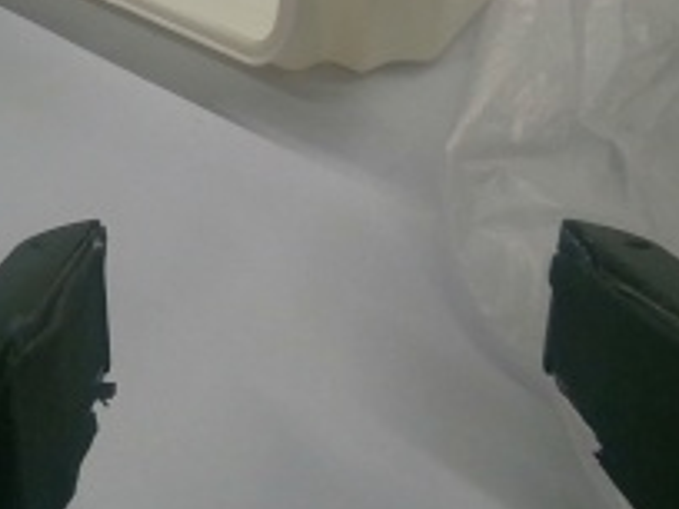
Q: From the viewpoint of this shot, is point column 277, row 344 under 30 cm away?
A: Yes
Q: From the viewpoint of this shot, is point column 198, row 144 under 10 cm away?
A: No
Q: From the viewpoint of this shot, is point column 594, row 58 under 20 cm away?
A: Yes
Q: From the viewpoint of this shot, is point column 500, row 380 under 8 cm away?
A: No
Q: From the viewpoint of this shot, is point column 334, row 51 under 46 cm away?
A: Yes
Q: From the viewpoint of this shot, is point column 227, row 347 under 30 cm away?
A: Yes
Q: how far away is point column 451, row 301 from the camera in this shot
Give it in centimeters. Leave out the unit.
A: 19.0
